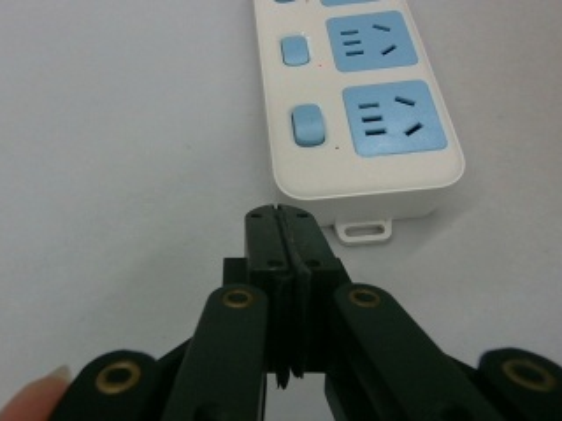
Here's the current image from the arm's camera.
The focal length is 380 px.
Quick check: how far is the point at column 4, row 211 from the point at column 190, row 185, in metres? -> Around 0.090 m
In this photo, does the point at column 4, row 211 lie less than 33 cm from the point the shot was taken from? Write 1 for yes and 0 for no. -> 1
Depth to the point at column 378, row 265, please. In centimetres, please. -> Around 15.8 cm
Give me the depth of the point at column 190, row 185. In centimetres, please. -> Around 17.4 cm
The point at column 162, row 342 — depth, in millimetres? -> Around 144 mm
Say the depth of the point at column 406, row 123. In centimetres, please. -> Around 15.2 cm
